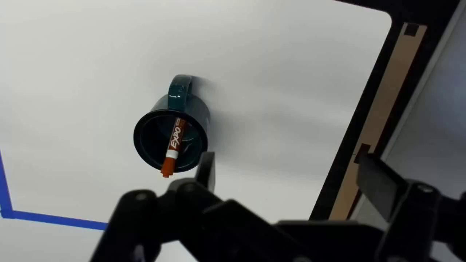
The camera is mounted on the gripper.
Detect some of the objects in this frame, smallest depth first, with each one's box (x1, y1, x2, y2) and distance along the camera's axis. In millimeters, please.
- orange marker: [161, 118, 186, 178]; 384 mm
- dark green mug: [134, 75, 210, 172]; 419 mm

